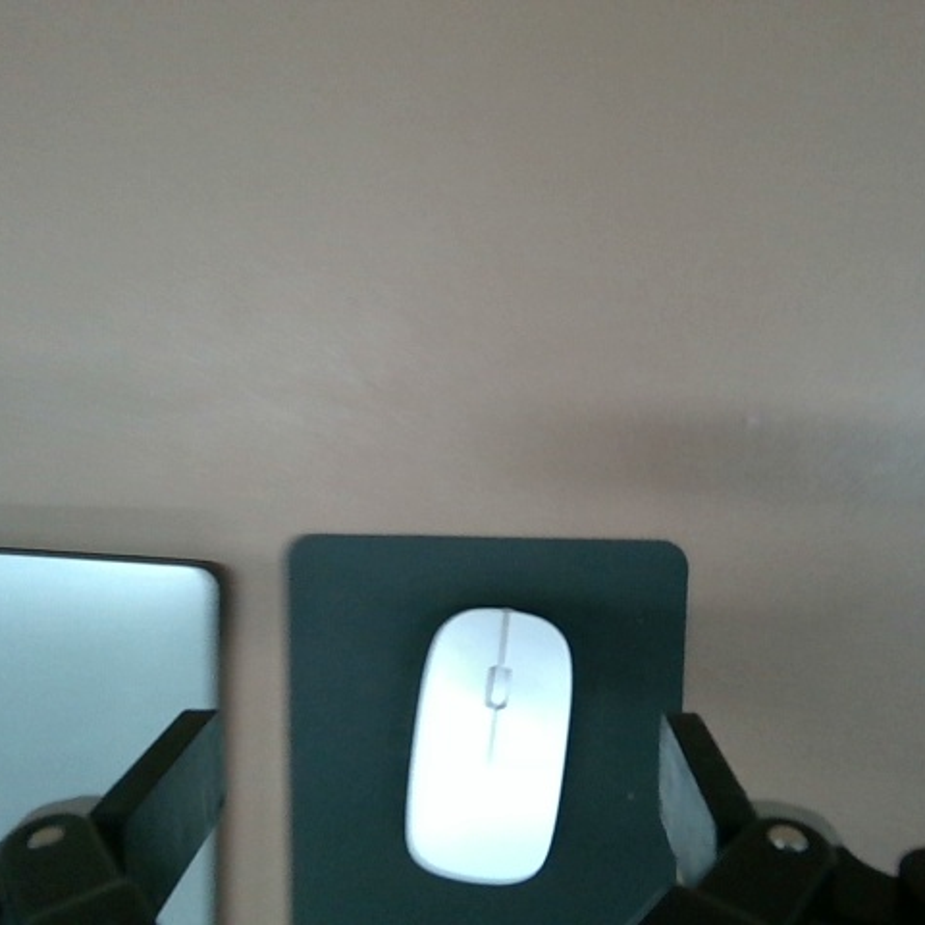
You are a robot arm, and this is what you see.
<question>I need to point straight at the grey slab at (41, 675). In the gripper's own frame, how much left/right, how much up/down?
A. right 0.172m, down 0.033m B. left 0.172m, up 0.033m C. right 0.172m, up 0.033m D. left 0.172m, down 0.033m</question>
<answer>D</answer>
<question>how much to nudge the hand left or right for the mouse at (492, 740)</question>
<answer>Right 0.012m</answer>
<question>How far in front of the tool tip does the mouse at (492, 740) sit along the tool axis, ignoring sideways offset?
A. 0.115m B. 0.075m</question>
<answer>A</answer>
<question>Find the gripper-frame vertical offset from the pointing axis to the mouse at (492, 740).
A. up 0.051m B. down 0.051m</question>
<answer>B</answer>
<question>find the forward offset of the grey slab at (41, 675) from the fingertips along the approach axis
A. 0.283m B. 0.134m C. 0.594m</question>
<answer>B</answer>
